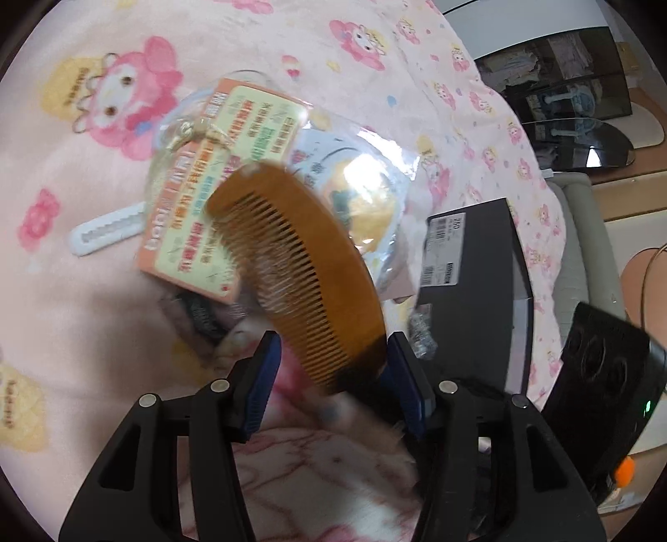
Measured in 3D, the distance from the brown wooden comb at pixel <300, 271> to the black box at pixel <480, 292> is 7.6 inches.
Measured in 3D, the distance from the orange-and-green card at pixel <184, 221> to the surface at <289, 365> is 4.1 inches.
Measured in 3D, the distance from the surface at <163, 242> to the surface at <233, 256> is 1.4 inches.
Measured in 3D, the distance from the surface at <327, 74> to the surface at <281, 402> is 11.1 inches.
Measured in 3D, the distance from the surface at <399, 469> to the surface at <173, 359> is 6.3 inches.
